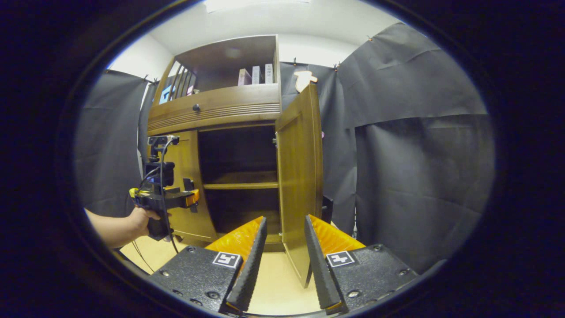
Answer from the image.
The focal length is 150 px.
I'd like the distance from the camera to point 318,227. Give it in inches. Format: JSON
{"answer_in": 4.5}
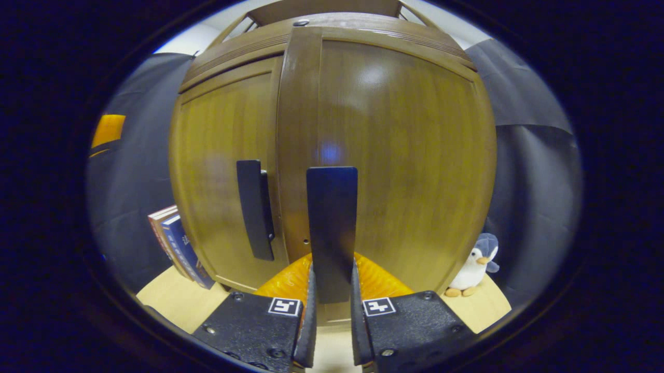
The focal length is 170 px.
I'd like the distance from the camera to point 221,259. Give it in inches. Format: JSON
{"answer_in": 8.3}
